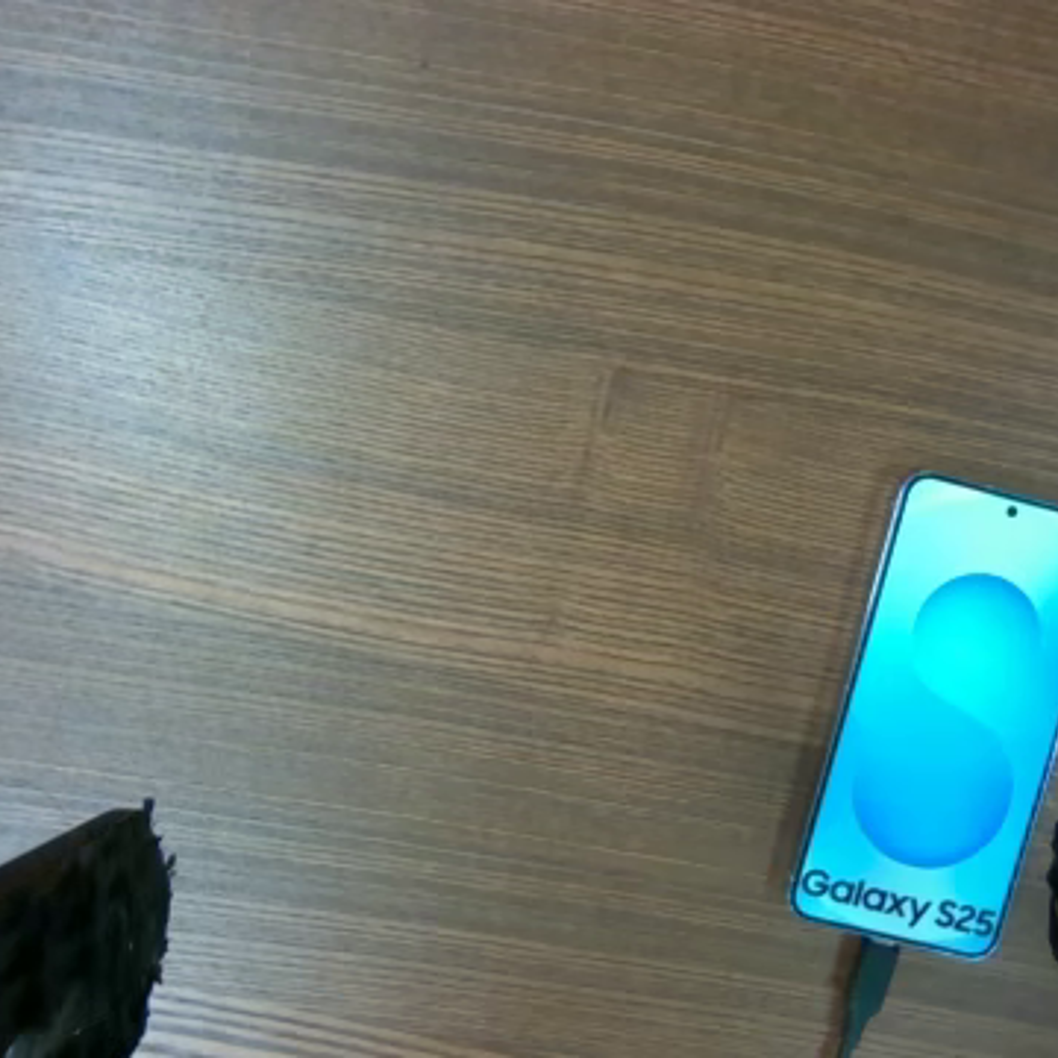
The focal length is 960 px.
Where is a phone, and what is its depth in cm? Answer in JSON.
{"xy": [994, 559], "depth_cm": 29.6}
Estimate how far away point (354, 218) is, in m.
0.289
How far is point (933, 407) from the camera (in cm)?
30.1
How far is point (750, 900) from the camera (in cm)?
30.8
